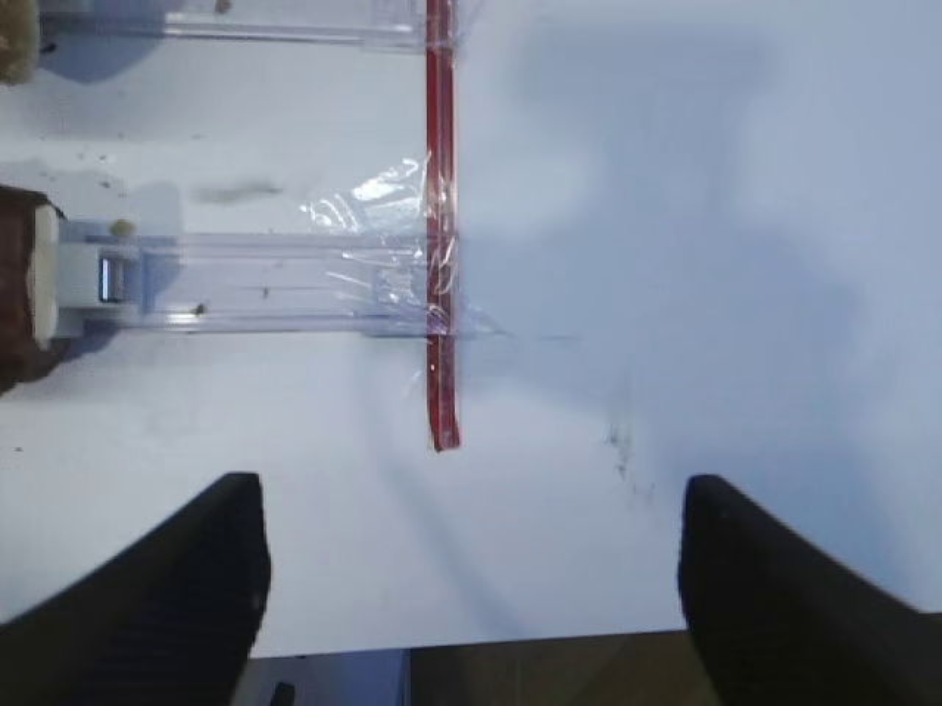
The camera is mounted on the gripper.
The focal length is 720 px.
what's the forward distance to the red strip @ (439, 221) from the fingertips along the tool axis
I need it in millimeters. Around 174 millimeters to go.
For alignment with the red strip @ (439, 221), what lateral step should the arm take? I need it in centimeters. Around 1.2 centimeters left.
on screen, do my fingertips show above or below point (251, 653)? In the image, the fingertips are above point (251, 653).
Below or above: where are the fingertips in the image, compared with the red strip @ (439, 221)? The fingertips appear below the red strip @ (439, 221) in the image.
